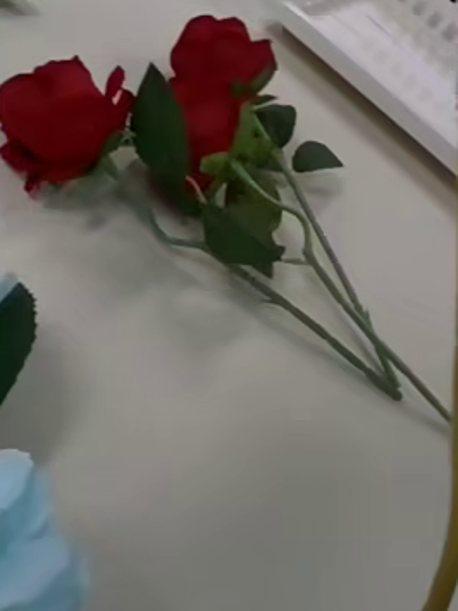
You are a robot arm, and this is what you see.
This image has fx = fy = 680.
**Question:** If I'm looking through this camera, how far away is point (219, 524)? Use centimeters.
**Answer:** Around 35 centimeters

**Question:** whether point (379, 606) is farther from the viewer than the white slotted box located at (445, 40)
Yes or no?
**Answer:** No

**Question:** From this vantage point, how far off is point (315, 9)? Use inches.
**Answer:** Around 28 inches

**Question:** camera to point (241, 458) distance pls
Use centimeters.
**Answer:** Around 38 centimeters

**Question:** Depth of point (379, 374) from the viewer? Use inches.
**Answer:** Around 18 inches

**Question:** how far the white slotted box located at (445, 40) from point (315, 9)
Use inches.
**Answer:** Around 7 inches

